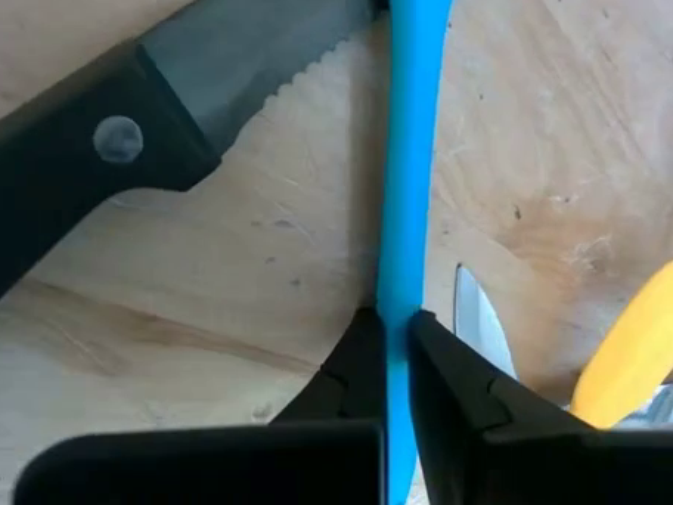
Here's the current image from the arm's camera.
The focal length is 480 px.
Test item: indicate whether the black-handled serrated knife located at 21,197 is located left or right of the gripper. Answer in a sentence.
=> That's left.
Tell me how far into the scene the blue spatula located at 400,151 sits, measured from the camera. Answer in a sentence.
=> I'd say 3.5 inches.
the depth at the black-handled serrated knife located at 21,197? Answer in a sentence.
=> It's 2.7 inches away.
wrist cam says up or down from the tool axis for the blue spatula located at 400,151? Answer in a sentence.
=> Head up to aim at the blue spatula located at 400,151.
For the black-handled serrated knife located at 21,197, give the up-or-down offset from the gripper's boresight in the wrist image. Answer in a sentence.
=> Moving 1.5 inches up aligns it.
